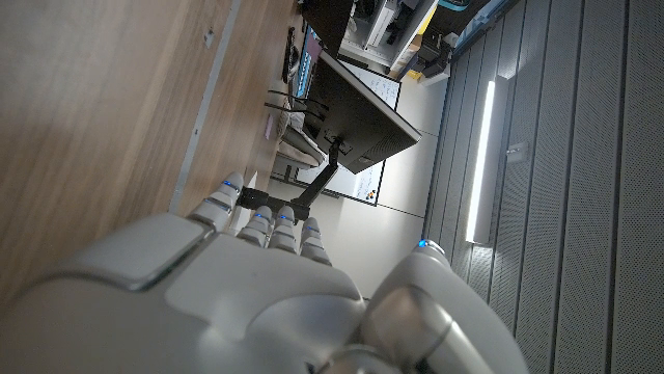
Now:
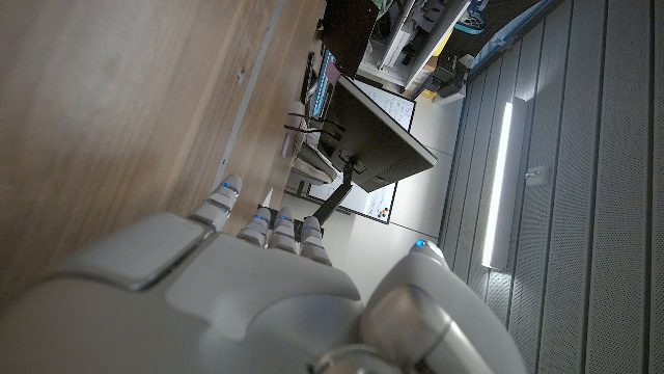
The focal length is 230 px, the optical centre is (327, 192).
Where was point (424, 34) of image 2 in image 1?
[409, 12]
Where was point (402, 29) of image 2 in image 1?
[386, 6]
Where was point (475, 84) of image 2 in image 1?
[460, 64]
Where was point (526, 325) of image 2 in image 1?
[505, 294]
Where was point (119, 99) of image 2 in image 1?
[54, 37]
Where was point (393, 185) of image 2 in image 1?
[380, 166]
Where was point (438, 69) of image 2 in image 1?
[423, 48]
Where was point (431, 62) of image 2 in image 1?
[415, 41]
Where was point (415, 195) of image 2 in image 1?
[402, 176]
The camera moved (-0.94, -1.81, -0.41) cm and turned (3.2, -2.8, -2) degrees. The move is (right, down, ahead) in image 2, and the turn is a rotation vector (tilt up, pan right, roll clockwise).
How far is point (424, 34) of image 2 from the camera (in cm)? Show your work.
Match in image 1: (409, 12)
Lens distortion: small, but non-square pixels can throw off triangulation
Depth ≈ 219.9 cm
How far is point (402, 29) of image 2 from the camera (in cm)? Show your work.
Match in image 1: (386, 6)
Lens distortion: small, but non-square pixels can throw off triangulation
Depth ≈ 206.8 cm
